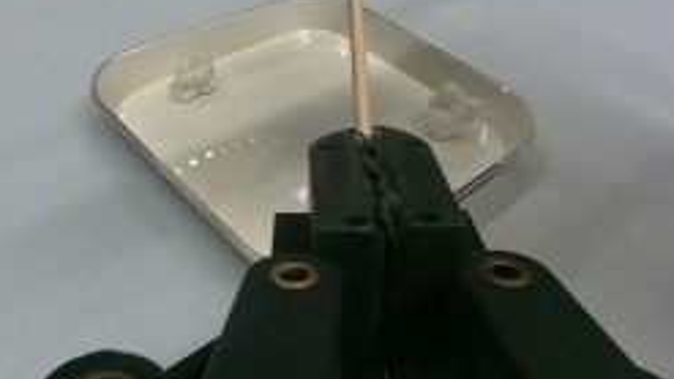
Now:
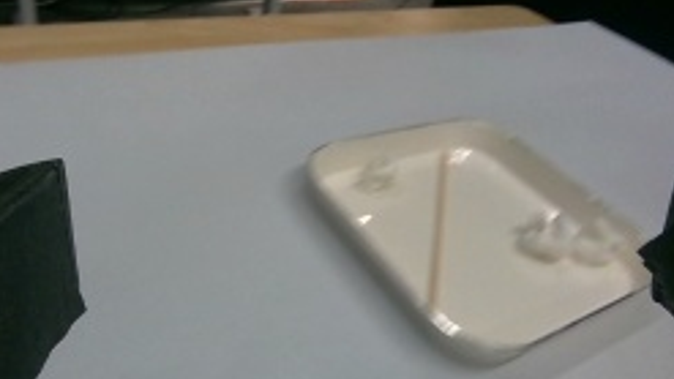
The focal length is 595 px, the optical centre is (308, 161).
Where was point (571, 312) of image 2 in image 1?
hidden
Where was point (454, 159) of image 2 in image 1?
[294, 45]
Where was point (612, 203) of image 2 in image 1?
[479, 61]
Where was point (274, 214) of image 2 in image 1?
[59, 153]
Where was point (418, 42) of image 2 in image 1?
out of view
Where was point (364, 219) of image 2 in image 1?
[174, 137]
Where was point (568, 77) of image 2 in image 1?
out of view
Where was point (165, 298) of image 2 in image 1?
out of view
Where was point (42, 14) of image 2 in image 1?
out of view
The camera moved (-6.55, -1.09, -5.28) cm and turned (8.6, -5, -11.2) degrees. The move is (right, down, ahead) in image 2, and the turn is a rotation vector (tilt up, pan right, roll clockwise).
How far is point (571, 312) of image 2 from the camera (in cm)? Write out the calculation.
In image 1: hidden, so can't triangulate
Estimated depth ≈ 28.3 cm
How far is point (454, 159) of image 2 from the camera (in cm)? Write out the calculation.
In image 1: (294, 45)
Lens distortion: small
Corrected for the turn = (294, 45) rotated by (-8.6, 5, 11.2) degrees = (359, 140)
Disparity in x = 359 − 454 = -95 px
Pixels from centre = 359 − 308 = 51 px
Depth = (focal length × move right − pixels from centre × move ahead) / disparity = (595 × (-6.55) − 51 × (-5.28)) / (-95) = (-3897.25 − (-269.28)) / (-95) = -3627.97 / (-95) = 38.2 cm
